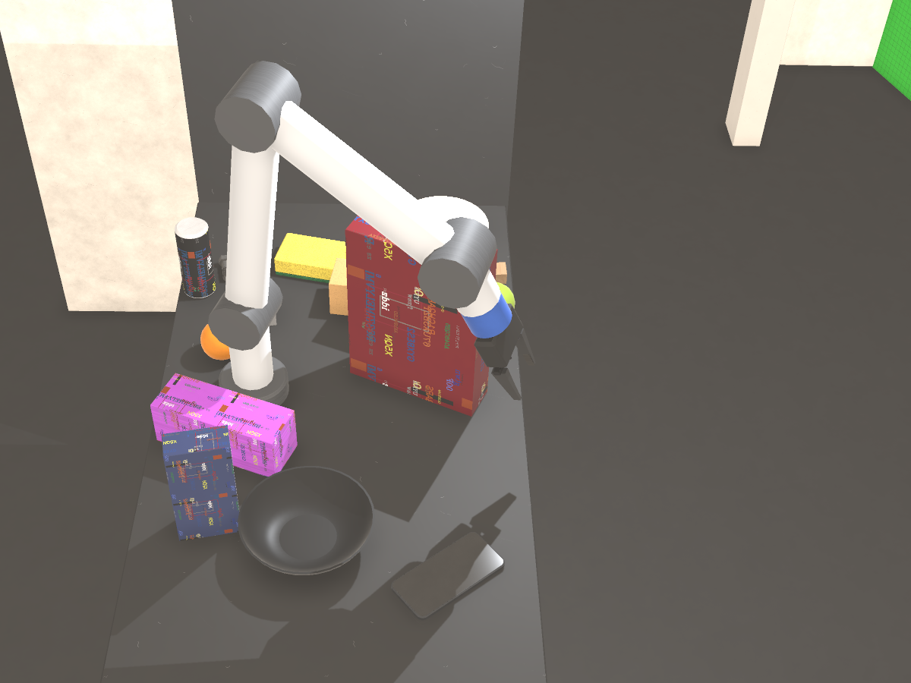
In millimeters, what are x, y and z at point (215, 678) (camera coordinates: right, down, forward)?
(-299, 419, 1555)

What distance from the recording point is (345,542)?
67.13 inches

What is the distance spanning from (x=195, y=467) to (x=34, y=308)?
1946mm

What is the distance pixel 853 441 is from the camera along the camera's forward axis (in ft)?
10.225

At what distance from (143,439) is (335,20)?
4.461ft

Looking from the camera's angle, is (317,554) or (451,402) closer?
(317,554)

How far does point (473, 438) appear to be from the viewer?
6.097 ft

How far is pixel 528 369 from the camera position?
10.696 feet

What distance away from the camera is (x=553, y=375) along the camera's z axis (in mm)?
3249

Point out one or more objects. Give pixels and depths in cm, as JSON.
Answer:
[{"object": "sponge", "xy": [308, 257], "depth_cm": 209.1}]

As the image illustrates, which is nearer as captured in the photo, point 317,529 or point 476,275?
point 476,275

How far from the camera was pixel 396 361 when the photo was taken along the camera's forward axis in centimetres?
188.3

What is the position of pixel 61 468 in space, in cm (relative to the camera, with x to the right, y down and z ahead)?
(-93.4, 30.2, 296.8)

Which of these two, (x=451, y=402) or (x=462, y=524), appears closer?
(x=462, y=524)

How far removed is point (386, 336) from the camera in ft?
6.093

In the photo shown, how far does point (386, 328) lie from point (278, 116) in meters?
0.434

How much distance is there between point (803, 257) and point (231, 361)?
2.249 metres

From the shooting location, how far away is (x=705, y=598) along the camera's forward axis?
9.062 feet
